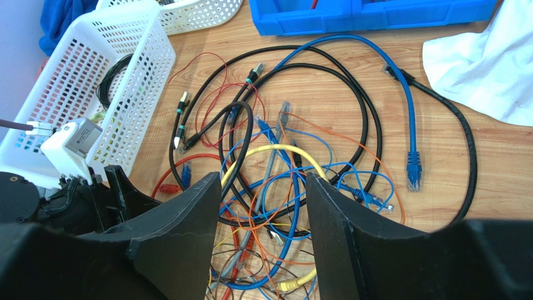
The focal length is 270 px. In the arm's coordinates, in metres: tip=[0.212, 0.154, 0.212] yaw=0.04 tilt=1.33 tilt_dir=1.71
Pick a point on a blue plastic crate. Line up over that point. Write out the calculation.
Blue plastic crate: pixel (375, 12)
Where the gripper would land: (327, 229)
Error right in the image ≈ 0.097 m
Error up in the image ≈ 0.256 m
Image right, in the arm's axes = (cos(yaw), sin(yaw)) = (cos(0.04), sin(0.04)) = (0.999, 0.040)
Image up, in the arm's axes = (-sin(yaw), cos(yaw)) = (-0.040, 0.999)
Move = error right × image right + error up × image up = 0.097 × (0.999, 0.040) + 0.256 × (-0.040, 0.999) = (0.087, 0.260) m
Goal = tip + move = (0.212, 0.154) + (0.087, 0.260) = (0.299, 0.414) m
Distance to move = √(0.087² + 0.260²) = 0.274 m
Lined up already (within 0.02 m)? 0.274 ≥ 0.02, so no
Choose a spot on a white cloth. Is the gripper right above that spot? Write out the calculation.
White cloth: pixel (488, 69)
Where the gripper would land: (327, 229)
Error right in the image ≈ 0.189 m
Error up in the image ≈ 0.145 m
Image right, in the arm's axes = (cos(yaw), sin(yaw)) = (cos(0.04), sin(0.04)) = (0.999, 0.040)
Image up, in the arm's axes = (-sin(yaw), cos(yaw)) = (-0.040, 0.999)
Move = error right × image right + error up × image up = 0.189 × (0.999, 0.040) + 0.145 × (-0.040, 0.999) = (0.183, 0.152) m
Goal = tip + move = (0.212, 0.154) + (0.183, 0.152) = (0.395, 0.306) m
Distance to move = √(0.183² + 0.152²) = 0.238 m
Lined up (within 0.02 m)? 0.238 ≥ 0.02, so no
